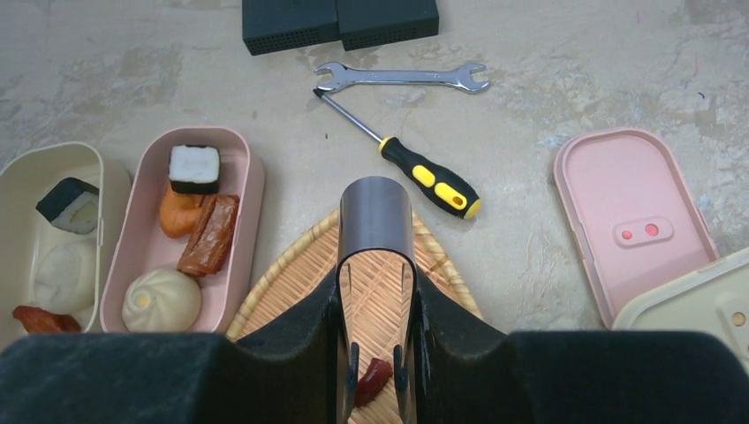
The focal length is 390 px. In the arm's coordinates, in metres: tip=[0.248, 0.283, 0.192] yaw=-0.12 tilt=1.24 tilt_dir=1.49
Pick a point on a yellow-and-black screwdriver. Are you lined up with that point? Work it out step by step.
Yellow-and-black screwdriver: pixel (450, 193)
Spot straight below the gripper: (376, 285)
Offset right in the picture ~ 0.039 m
Offset up in the picture ~ 0.107 m
Picture right, in the arm's axes = (cos(yaw), sin(yaw)) = (cos(-0.12), sin(-0.12)) = (0.993, -0.120)
Picture up, in the arm's axes = (-sin(yaw), cos(yaw)) = (0.120, 0.993)
Move = offset right * picture right + offset up * picture up = 0.039 * (0.993, -0.120) + 0.107 * (0.120, 0.993) = (0.052, 0.102) m
Goal = tip + move = (0.248, 0.283) + (0.052, 0.102) = (0.300, 0.385) m
Distance to move = sqrt(0.052**2 + 0.102**2) = 0.114 m
Lined up (within 0.02 m)? 0.114 >= 0.02, so no
